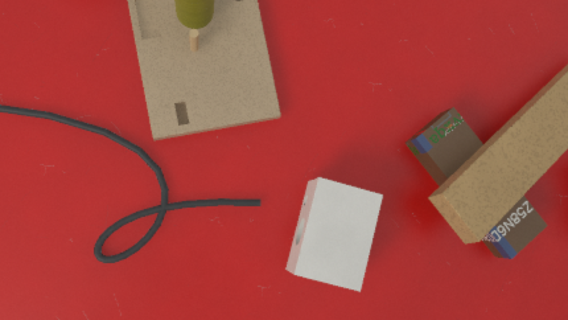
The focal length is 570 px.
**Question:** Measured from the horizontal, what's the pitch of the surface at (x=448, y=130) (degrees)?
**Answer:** 0

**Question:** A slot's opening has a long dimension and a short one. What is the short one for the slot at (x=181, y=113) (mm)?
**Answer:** 8

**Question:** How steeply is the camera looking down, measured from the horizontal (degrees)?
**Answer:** 80

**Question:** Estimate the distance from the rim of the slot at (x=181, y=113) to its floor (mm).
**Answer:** 7

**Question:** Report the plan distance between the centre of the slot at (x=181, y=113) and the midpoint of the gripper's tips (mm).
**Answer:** 130

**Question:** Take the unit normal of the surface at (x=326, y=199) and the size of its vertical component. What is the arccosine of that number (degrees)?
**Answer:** 0

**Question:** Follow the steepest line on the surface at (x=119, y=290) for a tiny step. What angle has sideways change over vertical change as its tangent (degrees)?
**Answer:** 90

